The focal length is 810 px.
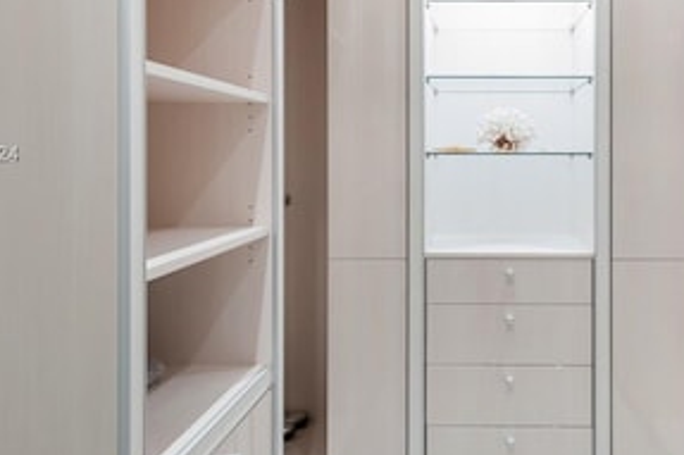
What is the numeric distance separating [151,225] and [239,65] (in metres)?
0.44

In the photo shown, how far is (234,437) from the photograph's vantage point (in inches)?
69.3

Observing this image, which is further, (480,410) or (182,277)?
(480,410)

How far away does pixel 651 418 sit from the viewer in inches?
101

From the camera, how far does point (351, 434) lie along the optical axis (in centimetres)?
275

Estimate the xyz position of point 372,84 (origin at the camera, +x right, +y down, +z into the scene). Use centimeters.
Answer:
(11, -47, 266)

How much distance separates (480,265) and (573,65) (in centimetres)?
81

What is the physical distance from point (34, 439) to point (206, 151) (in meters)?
0.91

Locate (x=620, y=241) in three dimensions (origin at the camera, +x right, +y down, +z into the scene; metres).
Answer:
(0.91, 0.05, 2.55)

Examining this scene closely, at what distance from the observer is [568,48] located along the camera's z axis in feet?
9.24

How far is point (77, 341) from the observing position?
1240 millimetres

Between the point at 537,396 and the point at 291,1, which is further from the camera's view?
the point at 291,1

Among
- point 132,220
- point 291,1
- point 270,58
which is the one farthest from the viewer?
point 291,1

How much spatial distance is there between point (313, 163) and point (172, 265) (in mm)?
1937

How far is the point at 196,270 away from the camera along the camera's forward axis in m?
2.07

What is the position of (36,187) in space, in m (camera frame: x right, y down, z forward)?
(-0.42, -0.06, 1.22)

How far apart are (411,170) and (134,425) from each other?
5.05 feet

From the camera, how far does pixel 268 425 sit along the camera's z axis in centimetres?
201

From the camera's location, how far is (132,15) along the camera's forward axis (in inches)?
48.5

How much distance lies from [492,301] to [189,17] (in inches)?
51.4

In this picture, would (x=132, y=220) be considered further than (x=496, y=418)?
No

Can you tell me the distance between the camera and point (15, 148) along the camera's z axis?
1.22m

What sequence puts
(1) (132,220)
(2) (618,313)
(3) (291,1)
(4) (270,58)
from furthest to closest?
(3) (291,1), (2) (618,313), (4) (270,58), (1) (132,220)
